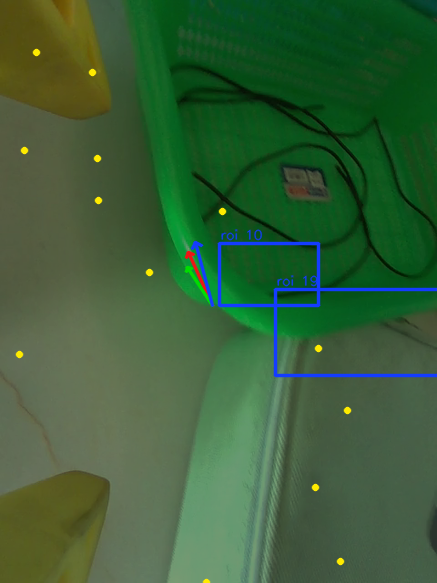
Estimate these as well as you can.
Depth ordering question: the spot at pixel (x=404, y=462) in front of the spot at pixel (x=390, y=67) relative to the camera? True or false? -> True.
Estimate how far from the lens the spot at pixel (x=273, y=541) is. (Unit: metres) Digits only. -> 0.141
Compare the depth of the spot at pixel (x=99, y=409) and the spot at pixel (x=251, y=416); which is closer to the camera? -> spot at pixel (x=251, y=416)
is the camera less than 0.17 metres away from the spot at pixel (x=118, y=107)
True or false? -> False.
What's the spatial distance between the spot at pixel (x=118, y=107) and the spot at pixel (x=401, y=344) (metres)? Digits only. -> 0.252
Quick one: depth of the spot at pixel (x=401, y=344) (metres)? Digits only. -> 0.209
